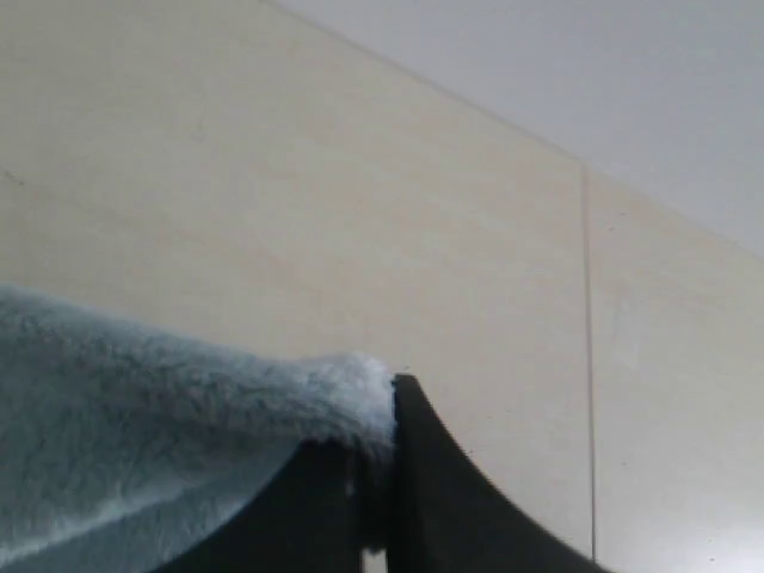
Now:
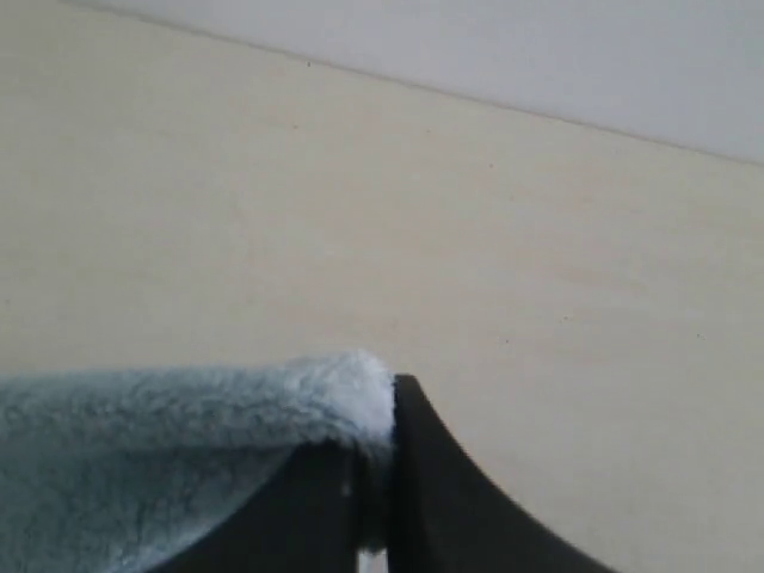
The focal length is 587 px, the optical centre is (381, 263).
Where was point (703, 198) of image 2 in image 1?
[493, 159]
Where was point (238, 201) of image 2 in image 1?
[193, 88]
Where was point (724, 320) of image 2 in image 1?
[483, 231]
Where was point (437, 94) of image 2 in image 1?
[338, 49]
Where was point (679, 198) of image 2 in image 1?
[478, 155]
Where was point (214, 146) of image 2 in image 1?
[181, 47]
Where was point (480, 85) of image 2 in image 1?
[368, 50]
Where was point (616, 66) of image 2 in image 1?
[453, 60]
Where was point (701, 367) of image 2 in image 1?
[462, 252]
